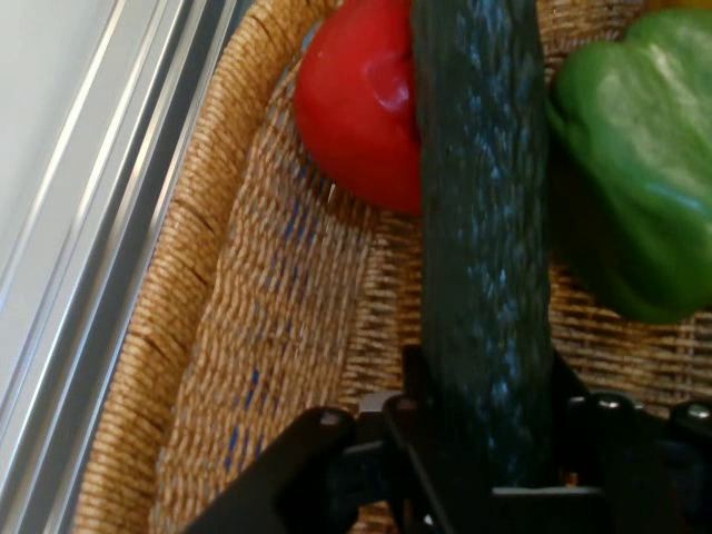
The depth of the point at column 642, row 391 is 219 millimeters.
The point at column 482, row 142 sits 149 millimeters from the camera.
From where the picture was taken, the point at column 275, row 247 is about 246 millimeters away.
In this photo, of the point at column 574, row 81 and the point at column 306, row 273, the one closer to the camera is the point at column 574, row 81.
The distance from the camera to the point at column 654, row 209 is 178 millimeters.
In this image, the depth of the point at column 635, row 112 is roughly 182 millimeters.
